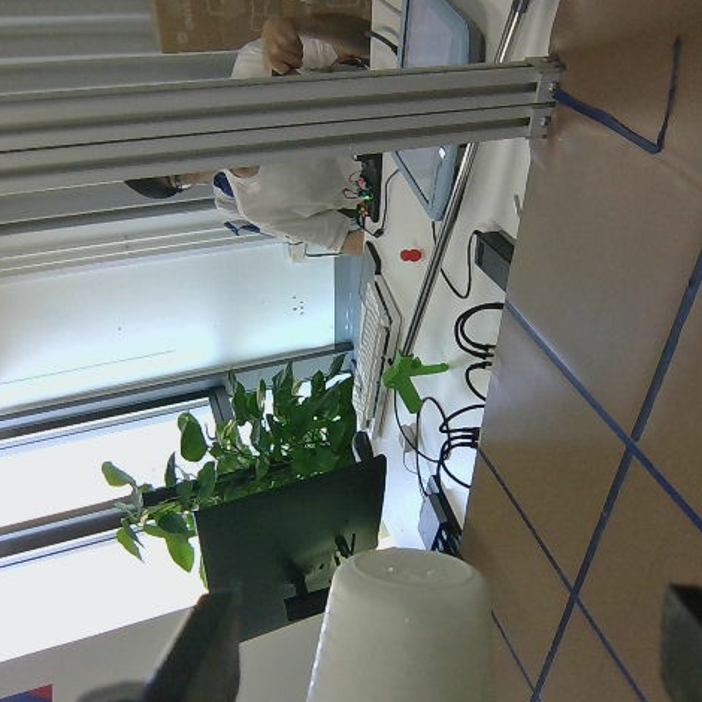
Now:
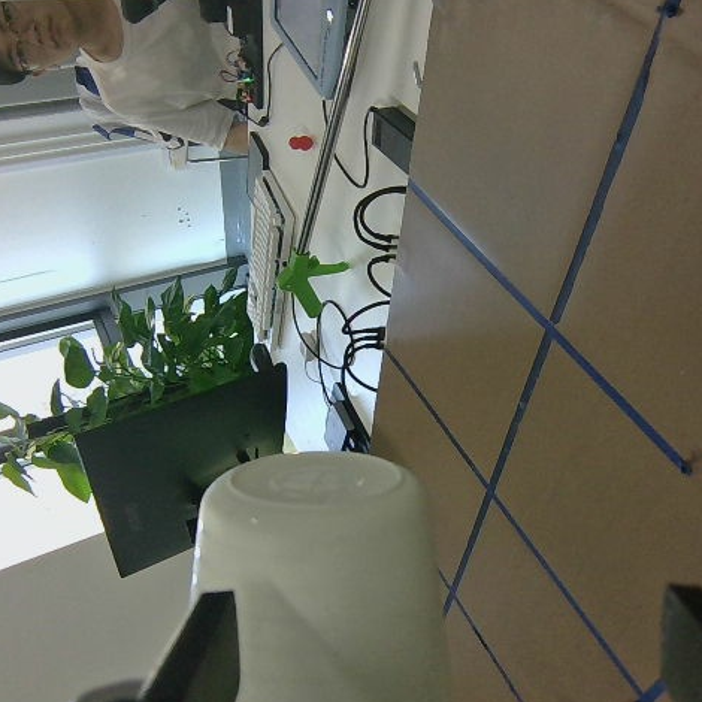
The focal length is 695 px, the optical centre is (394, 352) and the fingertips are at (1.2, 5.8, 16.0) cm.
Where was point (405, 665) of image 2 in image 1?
out of view
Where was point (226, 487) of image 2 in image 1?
[352, 570]
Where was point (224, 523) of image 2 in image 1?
[349, 600]
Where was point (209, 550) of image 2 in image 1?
[334, 623]
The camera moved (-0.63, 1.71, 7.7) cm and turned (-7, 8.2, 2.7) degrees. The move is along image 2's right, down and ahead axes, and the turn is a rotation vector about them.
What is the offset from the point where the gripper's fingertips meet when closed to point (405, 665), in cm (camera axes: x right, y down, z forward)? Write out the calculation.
Same point in image 1: out of view, so can't triangulate
Estimated depth ≈ 18.1 cm
Right of the camera = (x - centre x) · depth / focal length = (405 - 394) · 18.1 / 695 = 0.3 cm
Down from the camera = (y - centre y) · depth / focal length = (665 - 352) · 18.1 / 695 = 8.2 cm
From the fingertips = (right, down, depth) - fingertips = (0.3, 8.2, 18.1) - (1.2, 5.8, 16.0) = (-0.9, 2.4, 2.1) cm
Between the fingers? no
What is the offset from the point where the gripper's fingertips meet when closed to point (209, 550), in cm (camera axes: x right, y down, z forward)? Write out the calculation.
Same point in image 1: (334, 623)
Lens distortion: small
Without the rotation = (334, 623) rotated by (7, -8.2, -2.7) degrees = (247, 538)
Parallax in x = 247 - 209 = 38 px
Pixels from centre = 247 - 394 = -147 px
Depth = (focal length · move right - pixels from centre · move ahead) / parallax = (695 · (-0.63) - (-147) · 7.7) / 38 = (-437.85 - (-1131.9)) / 38 = 694.05 / 38 = 18.3 cm
Right of the camera = (x - centre x) · depth / focal length = (209 - 394) · 18.3 / 695 = -4.9 cm
Down from the camera = (y - centre y) · depth / focal length = (550 - 352) · 18.3 / 695 = 5.2 cm
From the fingertips = (right, down, depth) - fingertips = (-4.9, 5.2, 18.3) - (1.2, 5.8, 16.0) = (-6.1, -0.6, 2.3) cm
Between the fingers? no
